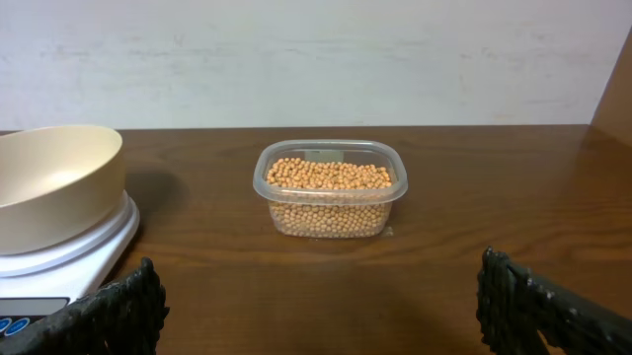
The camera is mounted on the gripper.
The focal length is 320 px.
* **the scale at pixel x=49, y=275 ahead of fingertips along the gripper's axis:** 14.5 cm
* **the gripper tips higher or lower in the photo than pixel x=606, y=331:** higher
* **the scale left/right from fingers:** left: 23.4 cm
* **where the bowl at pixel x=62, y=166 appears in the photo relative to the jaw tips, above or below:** above
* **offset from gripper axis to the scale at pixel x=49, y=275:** left: 23.4 cm, then down: 12.5 cm
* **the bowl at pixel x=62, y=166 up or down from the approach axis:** down
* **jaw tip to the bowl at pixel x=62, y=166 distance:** 39.8 cm
